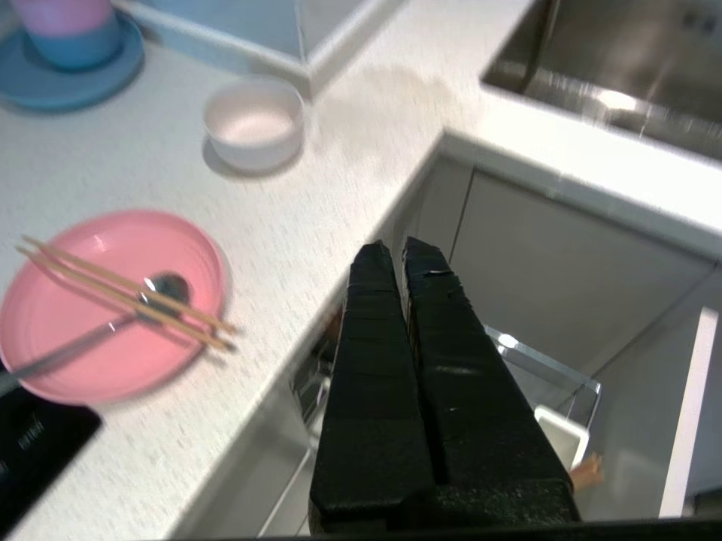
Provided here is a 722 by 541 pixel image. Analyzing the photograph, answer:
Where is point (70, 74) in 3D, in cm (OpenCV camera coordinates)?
(-40.2, -27.1, 67.3)

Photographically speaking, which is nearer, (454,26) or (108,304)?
(108,304)

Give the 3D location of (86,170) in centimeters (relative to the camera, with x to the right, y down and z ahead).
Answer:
(-32.5, -11.8, 57.8)

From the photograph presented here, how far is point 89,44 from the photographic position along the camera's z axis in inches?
25.62

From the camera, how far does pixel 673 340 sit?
58.1 cm

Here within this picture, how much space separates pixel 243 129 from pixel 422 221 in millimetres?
299

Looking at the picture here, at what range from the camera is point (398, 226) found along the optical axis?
0.649m

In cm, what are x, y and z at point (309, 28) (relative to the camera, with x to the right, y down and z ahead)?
(-6.1, -28.8, 58.0)

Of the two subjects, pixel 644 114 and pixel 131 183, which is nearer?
pixel 131 183

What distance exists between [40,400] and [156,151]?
314 mm

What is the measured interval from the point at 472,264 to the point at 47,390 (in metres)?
0.587

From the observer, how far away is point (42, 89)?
0.646m

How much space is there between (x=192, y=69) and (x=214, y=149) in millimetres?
172

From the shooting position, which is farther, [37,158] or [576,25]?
[576,25]

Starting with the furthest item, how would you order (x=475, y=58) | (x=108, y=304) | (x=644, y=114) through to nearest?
(x=644, y=114)
(x=475, y=58)
(x=108, y=304)

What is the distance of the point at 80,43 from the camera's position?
645 millimetres

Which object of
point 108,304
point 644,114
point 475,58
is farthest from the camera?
point 644,114

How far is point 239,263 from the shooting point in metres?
0.497

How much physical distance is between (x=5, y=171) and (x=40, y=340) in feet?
0.887

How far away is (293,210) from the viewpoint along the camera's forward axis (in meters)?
0.534

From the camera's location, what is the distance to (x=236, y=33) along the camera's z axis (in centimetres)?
62.2

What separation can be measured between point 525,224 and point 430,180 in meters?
0.140

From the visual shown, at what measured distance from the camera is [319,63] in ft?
2.000
